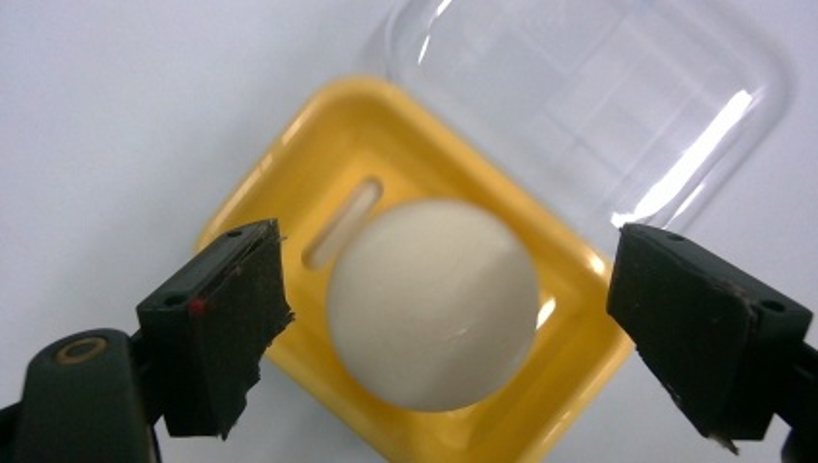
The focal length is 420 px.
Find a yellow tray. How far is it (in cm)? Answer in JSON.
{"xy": [361, 136], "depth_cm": 14.9}
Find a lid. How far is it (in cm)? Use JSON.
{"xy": [614, 97], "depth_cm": 16.2}
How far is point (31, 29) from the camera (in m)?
0.171
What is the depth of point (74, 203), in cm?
17.0
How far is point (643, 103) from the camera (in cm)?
16.2
